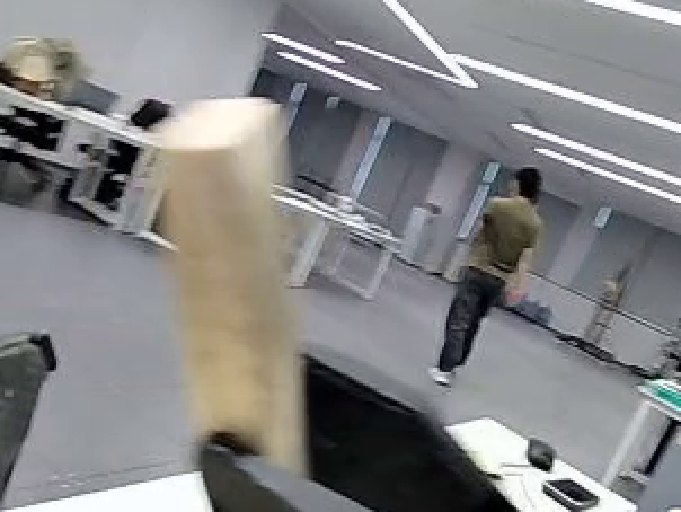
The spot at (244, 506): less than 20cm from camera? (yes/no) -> yes
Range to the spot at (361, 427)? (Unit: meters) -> 0.163m
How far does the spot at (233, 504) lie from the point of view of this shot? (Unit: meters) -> 0.125m
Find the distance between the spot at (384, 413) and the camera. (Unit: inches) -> 6.4in
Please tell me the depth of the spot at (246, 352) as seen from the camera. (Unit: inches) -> 5.2in
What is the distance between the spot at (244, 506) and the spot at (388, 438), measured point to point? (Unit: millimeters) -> 49mm
